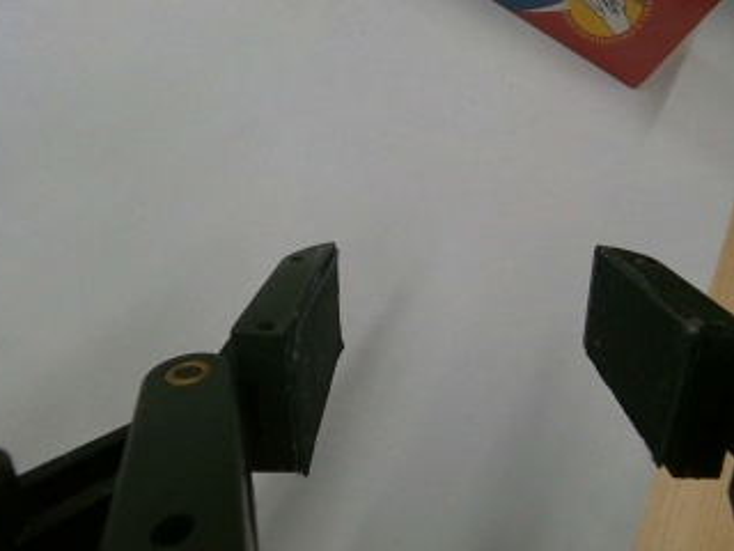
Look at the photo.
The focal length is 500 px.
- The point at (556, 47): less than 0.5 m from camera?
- Yep.
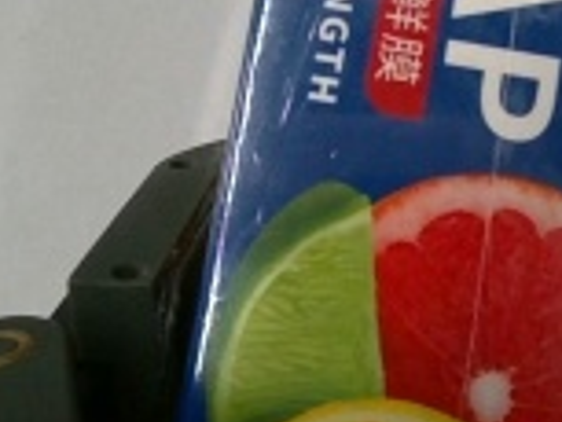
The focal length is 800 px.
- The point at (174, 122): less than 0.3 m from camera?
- Yep.
